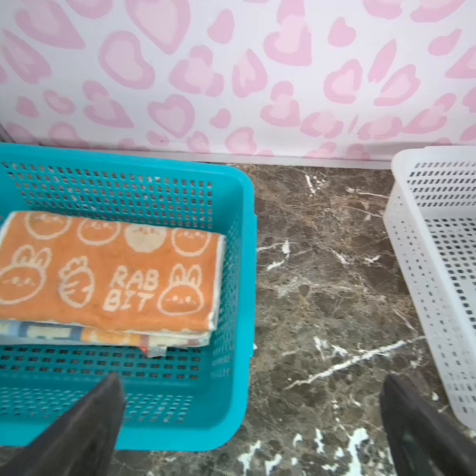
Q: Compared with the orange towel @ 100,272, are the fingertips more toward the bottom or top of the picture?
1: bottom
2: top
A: 1
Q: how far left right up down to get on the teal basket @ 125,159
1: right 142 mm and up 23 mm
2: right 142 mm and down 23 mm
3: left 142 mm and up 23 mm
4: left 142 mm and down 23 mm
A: 3
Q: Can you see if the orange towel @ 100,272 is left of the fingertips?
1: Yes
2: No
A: 1
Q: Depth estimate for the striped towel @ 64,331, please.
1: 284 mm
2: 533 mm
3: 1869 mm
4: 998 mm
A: 1
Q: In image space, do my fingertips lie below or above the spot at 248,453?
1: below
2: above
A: 2
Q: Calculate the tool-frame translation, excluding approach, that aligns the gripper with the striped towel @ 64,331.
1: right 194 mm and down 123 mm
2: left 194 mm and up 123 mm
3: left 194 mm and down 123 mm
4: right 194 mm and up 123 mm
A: 3
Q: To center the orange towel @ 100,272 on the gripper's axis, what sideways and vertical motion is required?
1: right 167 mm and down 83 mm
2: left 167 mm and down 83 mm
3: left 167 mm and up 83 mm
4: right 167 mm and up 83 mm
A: 2
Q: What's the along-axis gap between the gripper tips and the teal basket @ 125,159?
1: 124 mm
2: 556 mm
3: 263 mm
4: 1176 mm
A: 3
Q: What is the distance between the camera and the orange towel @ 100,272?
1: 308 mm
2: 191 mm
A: 1
